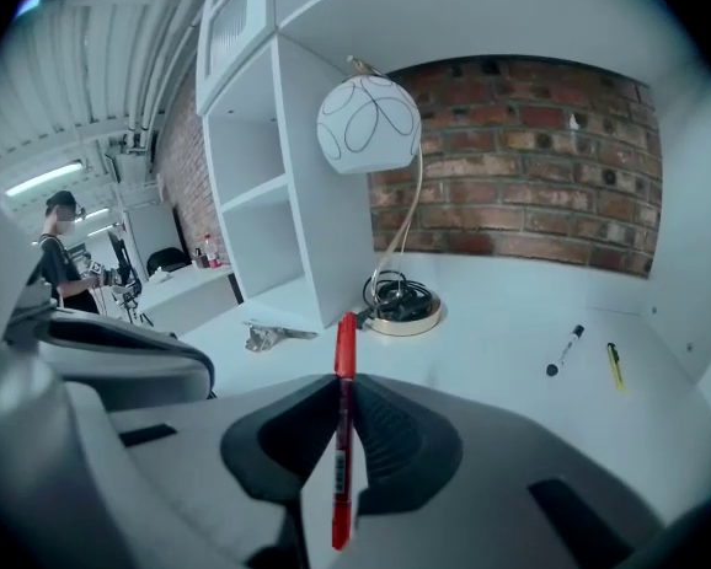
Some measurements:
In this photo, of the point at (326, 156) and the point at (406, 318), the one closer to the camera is the point at (326, 156).
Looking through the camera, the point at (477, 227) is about 38.2 cm away.
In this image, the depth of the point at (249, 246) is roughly 43.7 cm.
